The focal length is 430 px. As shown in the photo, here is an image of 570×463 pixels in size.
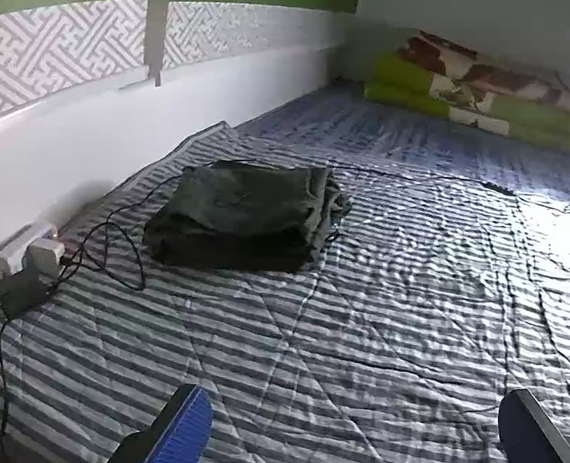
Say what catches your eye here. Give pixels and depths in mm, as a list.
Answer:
- bed (388, 354): 475 mm
- charger (21, 287): 506 mm

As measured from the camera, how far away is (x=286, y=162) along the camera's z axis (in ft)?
3.191

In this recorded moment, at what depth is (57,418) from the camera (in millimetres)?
373

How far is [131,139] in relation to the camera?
81.6 centimetres

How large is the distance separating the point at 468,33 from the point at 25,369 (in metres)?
1.974

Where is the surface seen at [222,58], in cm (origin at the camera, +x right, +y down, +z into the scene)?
(-15.4, -39.8, 94.1)

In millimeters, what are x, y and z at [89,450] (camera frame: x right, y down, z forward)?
(-196, 199, 345)

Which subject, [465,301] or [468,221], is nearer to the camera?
[465,301]

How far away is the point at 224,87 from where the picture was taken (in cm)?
110.0

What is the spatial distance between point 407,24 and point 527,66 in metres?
0.574

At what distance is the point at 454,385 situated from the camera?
430mm

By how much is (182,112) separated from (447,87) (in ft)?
3.374

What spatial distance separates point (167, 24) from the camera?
718mm

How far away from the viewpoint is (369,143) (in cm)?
116.6

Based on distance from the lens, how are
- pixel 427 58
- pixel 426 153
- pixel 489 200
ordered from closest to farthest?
1. pixel 489 200
2. pixel 426 153
3. pixel 427 58

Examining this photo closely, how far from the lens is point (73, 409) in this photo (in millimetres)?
385

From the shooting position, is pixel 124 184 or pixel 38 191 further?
pixel 124 184

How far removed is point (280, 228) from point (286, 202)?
0.062 metres
